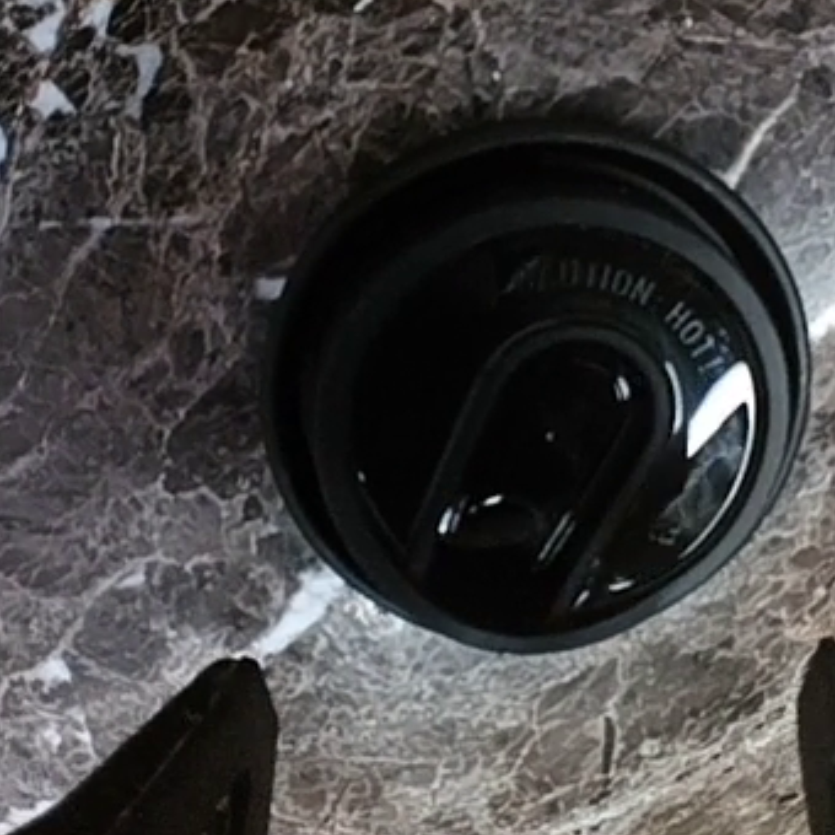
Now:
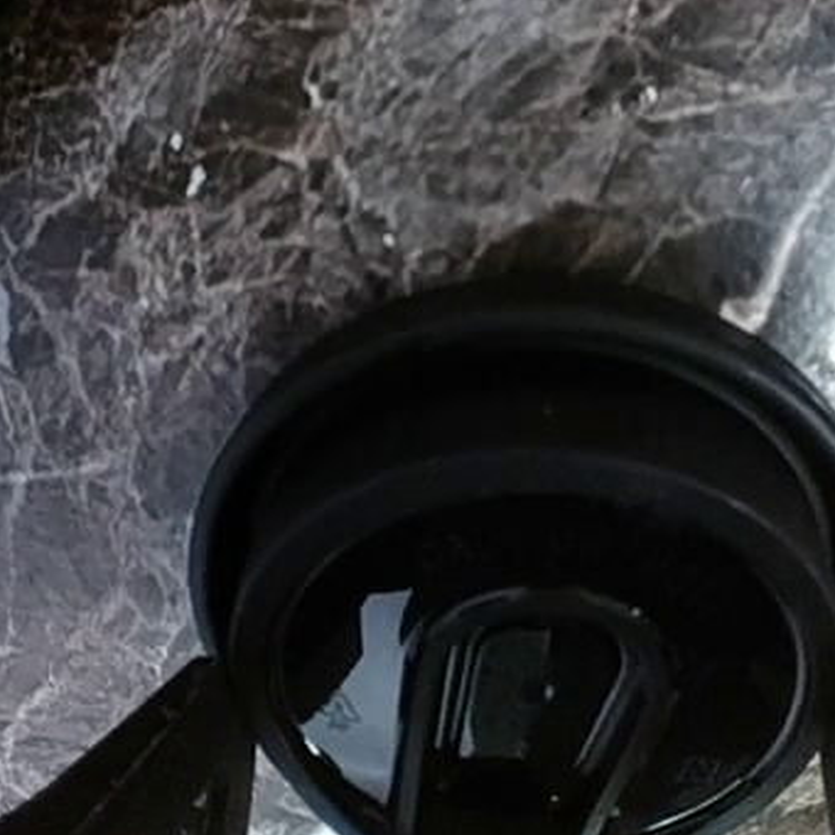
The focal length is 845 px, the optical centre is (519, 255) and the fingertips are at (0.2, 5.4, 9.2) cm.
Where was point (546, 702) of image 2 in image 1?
[547, 446]
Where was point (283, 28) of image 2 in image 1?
out of view
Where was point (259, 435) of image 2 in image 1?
[373, 200]
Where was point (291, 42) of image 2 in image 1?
out of view
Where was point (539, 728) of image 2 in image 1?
[539, 474]
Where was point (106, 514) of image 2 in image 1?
[180, 265]
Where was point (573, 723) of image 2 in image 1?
[579, 462]
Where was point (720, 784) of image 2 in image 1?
[669, 547]
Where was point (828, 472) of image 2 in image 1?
[769, 297]
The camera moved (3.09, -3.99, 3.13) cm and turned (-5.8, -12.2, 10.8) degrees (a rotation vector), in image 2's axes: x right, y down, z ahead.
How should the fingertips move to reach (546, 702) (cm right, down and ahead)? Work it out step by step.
Same point in image 1: (547, 446)
Lens distortion: too large to triangulate
Depth by eye ≈ 8.2 cm
Right of the camera ≈ 0.3 cm
Down from the camera ≈ 4.8 cm
From the fingertips = (right, down, depth) - fingertips = (0.3, 4.8, 8.2) - (0.2, 5.4, 9.2) = (0.1, -0.6, -1.0) cm
Between the fingers? maybe
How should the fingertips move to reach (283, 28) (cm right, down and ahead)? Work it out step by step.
Same point in image 1: out of view, so can't triangulate
Depth by eye ≈ 8.5 cm
Right of the camera ≈ -2.5 cm
Down from the camera ≈ -2.4 cm
From the fingertips = (right, down, depth) - fingertips = (-2.5, -2.4, 8.5) - (0.2, 5.4, 9.2) = (-2.7, -7.8, -0.7) cm
Between the fingers? no
